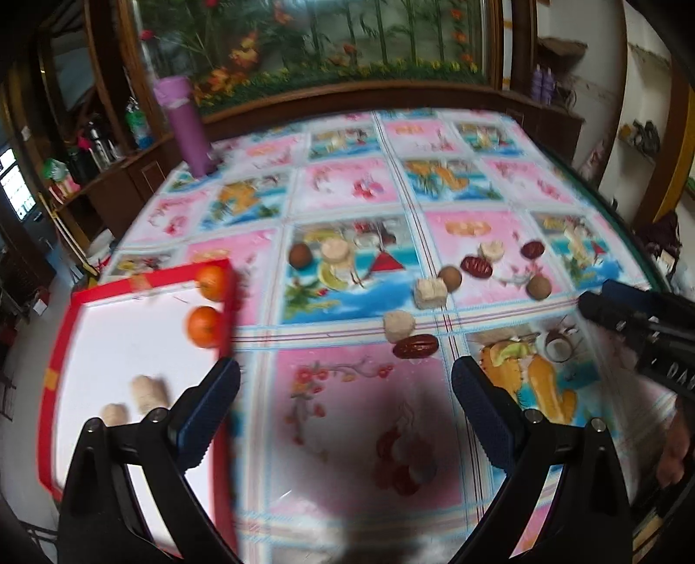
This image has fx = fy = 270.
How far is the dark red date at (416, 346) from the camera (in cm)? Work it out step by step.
Actual size ≈ 3.3 cm
Endpoints: (392, 351), (439, 343)
Size in the image = √((439 − 392)² + (351 − 343)²) = 48 px
Depth = focal length × actual size ÷ size in the image = 270 × 3.3 ÷ 48 = 18.6 cm
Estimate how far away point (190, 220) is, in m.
0.333
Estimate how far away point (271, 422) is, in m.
0.159
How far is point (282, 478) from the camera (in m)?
0.134
